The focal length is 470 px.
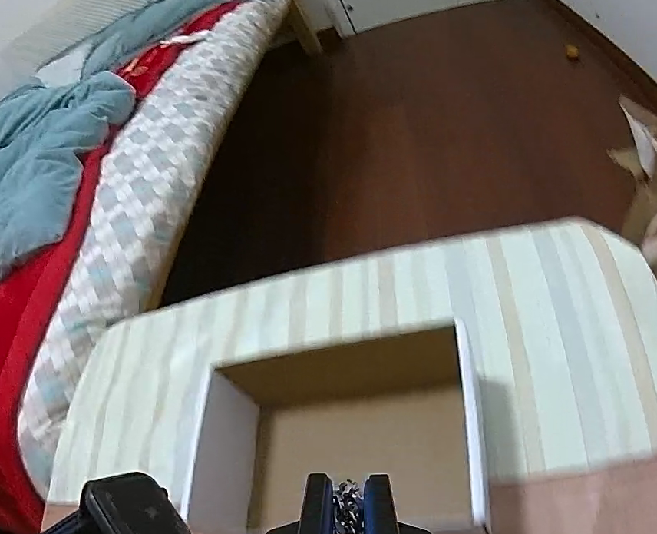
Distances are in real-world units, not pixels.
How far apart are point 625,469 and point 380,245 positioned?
2.911 ft

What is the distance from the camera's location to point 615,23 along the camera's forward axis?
3.841 ft

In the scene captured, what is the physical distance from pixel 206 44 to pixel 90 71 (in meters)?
0.990

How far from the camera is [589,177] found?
1003 mm

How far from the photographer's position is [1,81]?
2097mm

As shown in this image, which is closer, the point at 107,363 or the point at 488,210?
the point at 107,363

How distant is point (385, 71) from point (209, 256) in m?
0.996

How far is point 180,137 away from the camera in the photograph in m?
0.839

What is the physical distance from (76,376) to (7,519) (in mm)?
338

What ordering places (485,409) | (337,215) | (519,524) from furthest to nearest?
(337,215), (485,409), (519,524)

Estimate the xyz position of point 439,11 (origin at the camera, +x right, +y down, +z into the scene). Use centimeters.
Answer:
(51.3, -128.6, 204.8)

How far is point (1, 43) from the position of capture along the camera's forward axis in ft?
6.406

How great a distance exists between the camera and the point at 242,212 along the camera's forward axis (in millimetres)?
1420

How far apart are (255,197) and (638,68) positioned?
49.30 inches

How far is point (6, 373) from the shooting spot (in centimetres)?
48.6

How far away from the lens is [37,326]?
21.14 inches

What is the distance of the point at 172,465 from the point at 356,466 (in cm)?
17.2

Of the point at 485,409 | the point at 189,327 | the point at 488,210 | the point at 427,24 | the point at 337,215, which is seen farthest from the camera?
the point at 427,24

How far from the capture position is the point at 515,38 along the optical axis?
1598 mm

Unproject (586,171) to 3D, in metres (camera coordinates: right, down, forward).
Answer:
(0.615, -0.259, 1.018)

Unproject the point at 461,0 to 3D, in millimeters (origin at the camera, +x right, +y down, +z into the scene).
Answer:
(611, -1335, 1989)

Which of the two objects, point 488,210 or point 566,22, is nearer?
point 488,210

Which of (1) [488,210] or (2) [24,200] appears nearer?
(2) [24,200]
